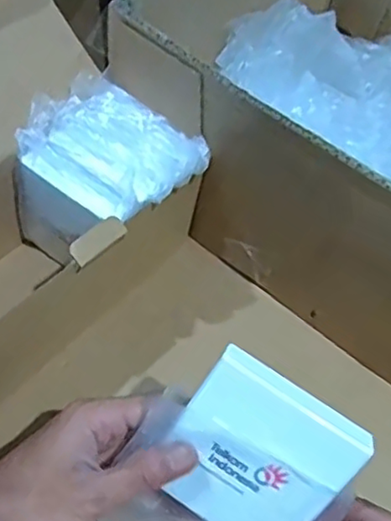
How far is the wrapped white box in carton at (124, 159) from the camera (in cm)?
43.1
